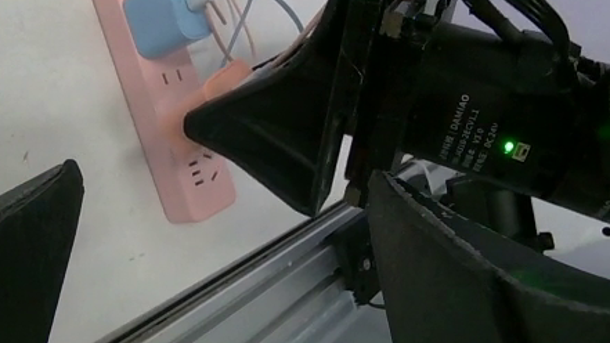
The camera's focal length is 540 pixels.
### What's the approach-axis offset to the orange plug at x=227, y=73 from the fingertips? (in centimeters)
About 10.8 centimeters.

